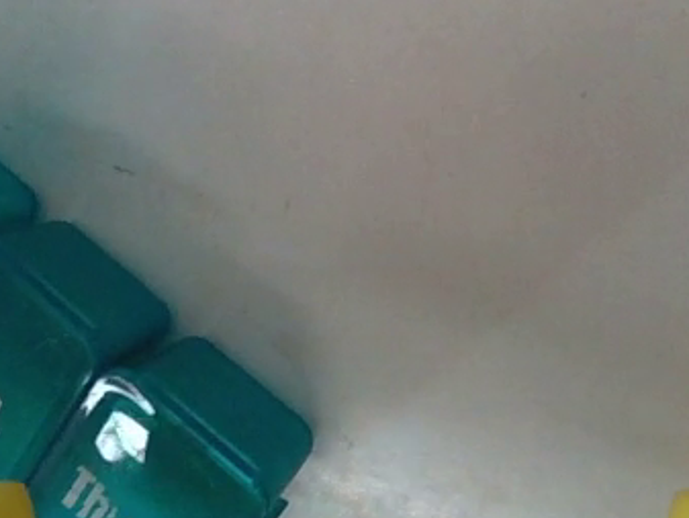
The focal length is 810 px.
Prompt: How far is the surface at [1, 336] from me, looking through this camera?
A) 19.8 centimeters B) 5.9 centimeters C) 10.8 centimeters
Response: C) 10.8 centimeters

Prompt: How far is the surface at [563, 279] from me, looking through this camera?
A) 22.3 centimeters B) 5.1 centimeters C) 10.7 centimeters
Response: C) 10.7 centimeters

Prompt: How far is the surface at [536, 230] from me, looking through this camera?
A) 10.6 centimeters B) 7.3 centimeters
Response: A) 10.6 centimeters

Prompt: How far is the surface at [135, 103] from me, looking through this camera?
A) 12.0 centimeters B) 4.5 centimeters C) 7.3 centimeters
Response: A) 12.0 centimeters

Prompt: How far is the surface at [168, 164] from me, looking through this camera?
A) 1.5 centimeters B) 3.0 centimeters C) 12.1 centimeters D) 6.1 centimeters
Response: C) 12.1 centimeters

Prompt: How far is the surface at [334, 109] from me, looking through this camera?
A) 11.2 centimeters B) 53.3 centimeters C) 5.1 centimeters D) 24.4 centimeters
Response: A) 11.2 centimeters

